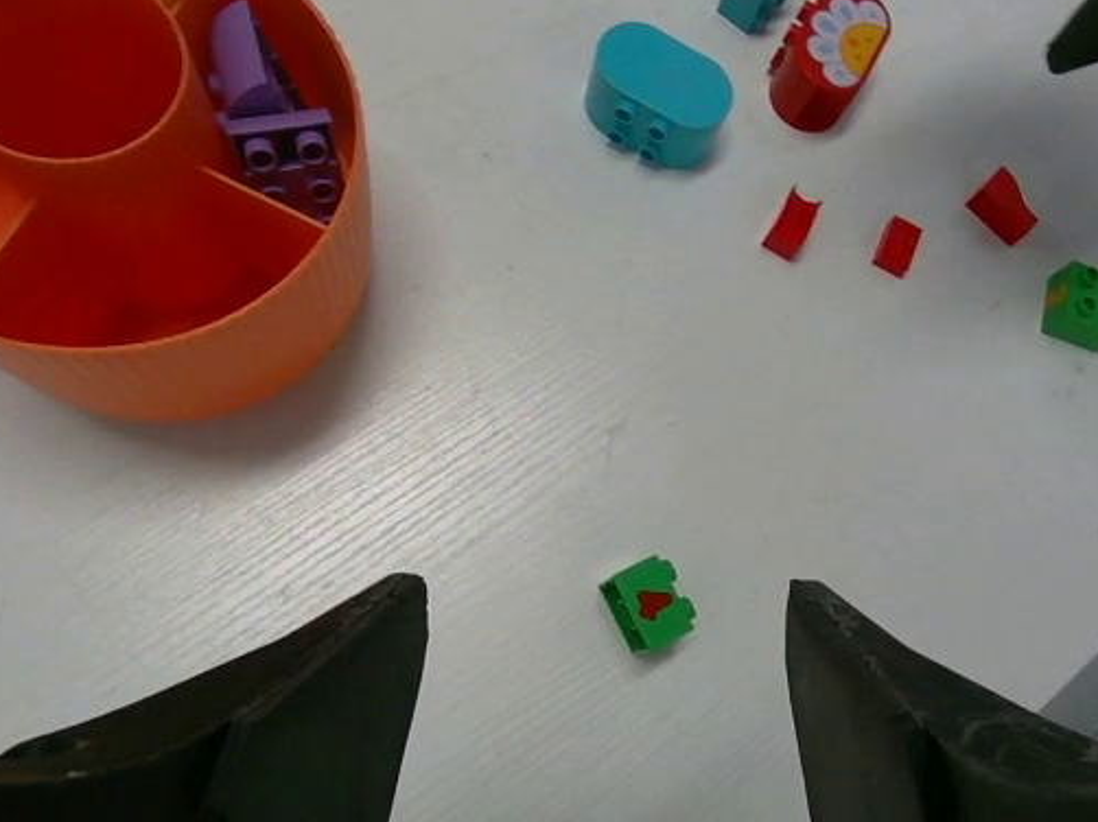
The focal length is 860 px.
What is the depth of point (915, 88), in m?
0.436
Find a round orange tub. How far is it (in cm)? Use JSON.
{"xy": [141, 287], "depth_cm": 28.8}
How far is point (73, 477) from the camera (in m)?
0.313
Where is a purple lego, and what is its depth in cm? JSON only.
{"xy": [287, 151], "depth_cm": 27.4}
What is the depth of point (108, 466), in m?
0.317
